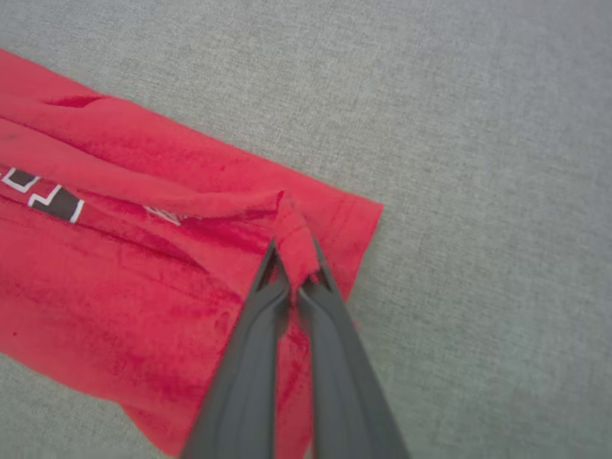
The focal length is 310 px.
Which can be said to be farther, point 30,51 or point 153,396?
point 30,51

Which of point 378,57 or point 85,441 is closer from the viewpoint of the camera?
point 85,441

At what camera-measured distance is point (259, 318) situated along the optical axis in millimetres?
72

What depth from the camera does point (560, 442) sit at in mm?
131

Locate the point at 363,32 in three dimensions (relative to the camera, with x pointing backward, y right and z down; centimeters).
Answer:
(-18.4, 3.3, -11.7)

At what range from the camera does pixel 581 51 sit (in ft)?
0.606

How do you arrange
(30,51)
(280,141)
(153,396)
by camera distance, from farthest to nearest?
(30,51) > (280,141) > (153,396)

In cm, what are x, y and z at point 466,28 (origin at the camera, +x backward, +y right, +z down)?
(-18.7, 9.6, -12.1)

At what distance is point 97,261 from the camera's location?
0.146m

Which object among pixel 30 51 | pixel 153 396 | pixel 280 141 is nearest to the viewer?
pixel 153 396

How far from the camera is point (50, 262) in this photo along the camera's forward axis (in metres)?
0.146

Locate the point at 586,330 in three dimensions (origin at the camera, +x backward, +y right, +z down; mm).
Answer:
(-141, 125, 45)

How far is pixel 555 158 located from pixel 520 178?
0.078 feet

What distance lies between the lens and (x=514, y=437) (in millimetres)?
132

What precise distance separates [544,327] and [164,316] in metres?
0.170

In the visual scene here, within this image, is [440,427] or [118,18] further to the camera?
[118,18]

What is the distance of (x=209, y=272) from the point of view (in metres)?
0.141

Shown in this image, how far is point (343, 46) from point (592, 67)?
146 mm

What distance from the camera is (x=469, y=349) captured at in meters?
0.140

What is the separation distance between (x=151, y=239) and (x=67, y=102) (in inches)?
3.90

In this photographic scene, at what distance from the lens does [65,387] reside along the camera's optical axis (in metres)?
0.141

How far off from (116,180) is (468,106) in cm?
18.4

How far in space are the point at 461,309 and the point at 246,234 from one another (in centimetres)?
10.3
